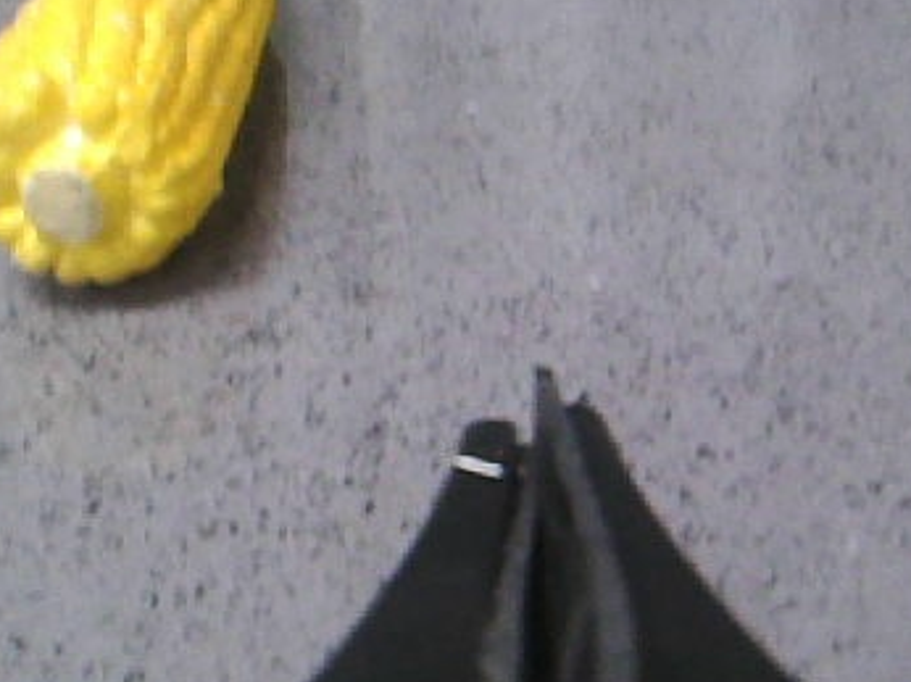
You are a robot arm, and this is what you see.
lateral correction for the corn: Left
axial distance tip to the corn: 128 mm
